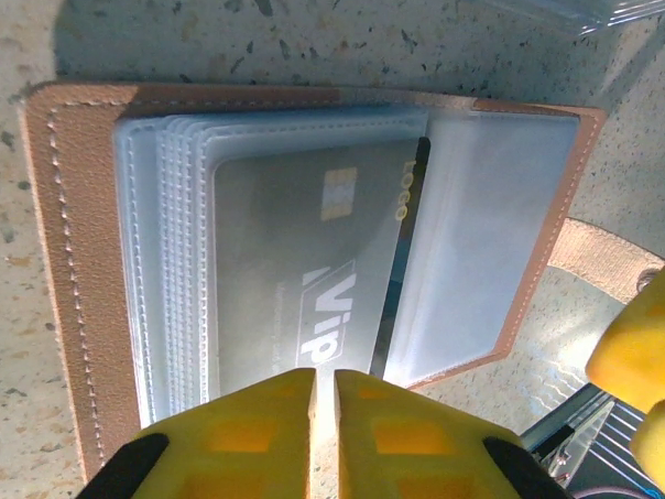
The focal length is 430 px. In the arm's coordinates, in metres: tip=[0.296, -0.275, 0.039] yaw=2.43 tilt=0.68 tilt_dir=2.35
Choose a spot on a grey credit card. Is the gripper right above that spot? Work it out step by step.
Grey credit card: at (286, 257)
Spot straight below the gripper: (290, 355)
Gap right in the picture ≈ 0.001 m
Gap up in the picture ≈ 0.027 m
Picture right, in the arm's axes = (cos(yaw), sin(yaw)) = (cos(2.43), sin(2.43)) = (-0.757, 0.653)
Picture up, in the arm's axes = (-sin(yaw), cos(yaw)) = (-0.653, -0.757)
Move = gap right × picture right + gap up × picture up = 0.001 × (-0.757, 0.653) + 0.027 × (-0.653, -0.757) = (-0.018, -0.020) m
Goal = tip + move = (0.296, -0.275) + (-0.018, -0.020) = (0.278, -0.295) m
Length of the move = √((-0.018)² + (-0.020)²) = 0.027 m
Lined up (within 0.02 m)? 0.027 ≥ 0.02, so no
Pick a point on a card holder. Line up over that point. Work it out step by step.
Card holder: at (72, 257)
Spot straight below the gripper: (290, 355)
Gap right in the picture ≈ -0.036 m
Gap up in the picture ≈ 0.037 m
Picture right, in the arm's axes = (cos(yaw), sin(yaw)) = (cos(2.43), sin(2.43)) = (-0.757, 0.653)
Picture up, in the arm's axes = (-sin(yaw), cos(yaw)) = (-0.653, -0.757)
Move = gap right × picture right + gap up × picture up = -0.036 × (-0.757, 0.653) + 0.037 × (-0.653, -0.757) = (0.003, -0.052) m
Goal = tip + move = (0.296, -0.275) + (0.003, -0.052) = (0.299, -0.327) m
Length of the move = √(0.003² + (-0.052)²) = 0.052 m
Lined up to begin with (within 0.02 m)? 0.052 ≥ 0.02, so no
